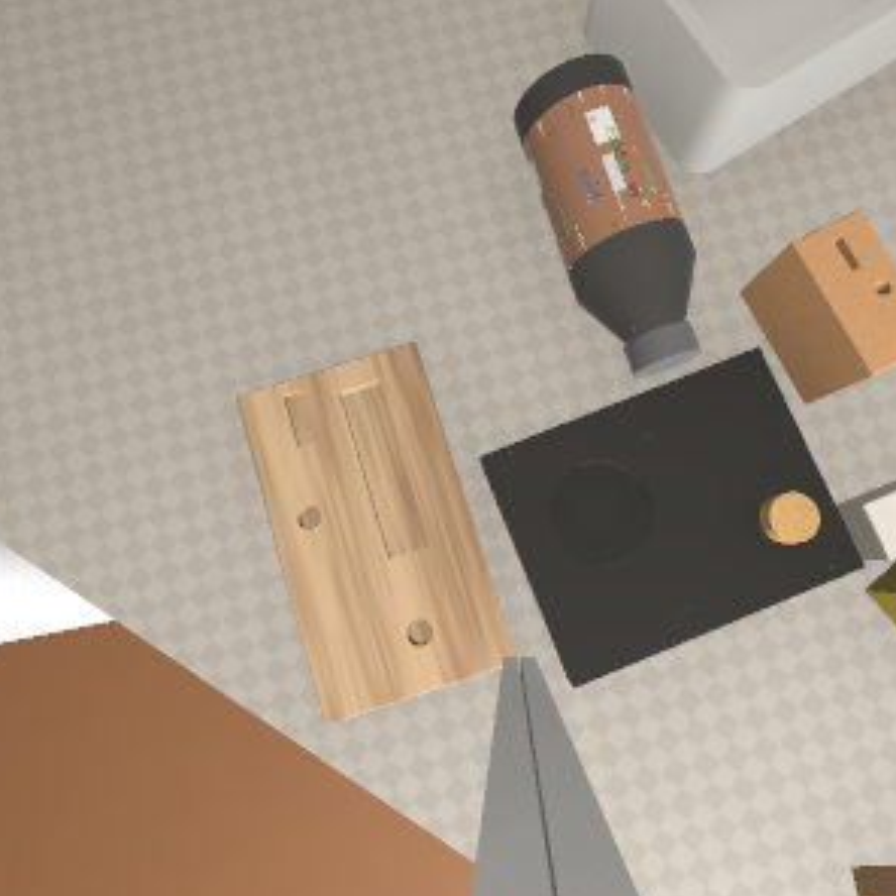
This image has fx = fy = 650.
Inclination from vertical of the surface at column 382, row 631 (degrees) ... 90
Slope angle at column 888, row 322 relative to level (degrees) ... 0
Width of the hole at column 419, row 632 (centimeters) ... 1.1
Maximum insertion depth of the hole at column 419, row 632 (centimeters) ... 1.0
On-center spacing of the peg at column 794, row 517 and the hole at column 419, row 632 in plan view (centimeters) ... 16.3
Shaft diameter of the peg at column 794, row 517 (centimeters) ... 2.1
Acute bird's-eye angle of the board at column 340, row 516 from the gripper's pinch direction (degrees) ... 72
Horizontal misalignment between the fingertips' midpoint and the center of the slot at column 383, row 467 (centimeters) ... 8.4
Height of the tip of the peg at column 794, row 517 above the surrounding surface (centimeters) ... 0.9
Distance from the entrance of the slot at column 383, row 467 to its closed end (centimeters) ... 0.8
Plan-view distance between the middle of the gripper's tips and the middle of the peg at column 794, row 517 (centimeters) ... 13.0
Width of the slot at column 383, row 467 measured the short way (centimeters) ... 1.9
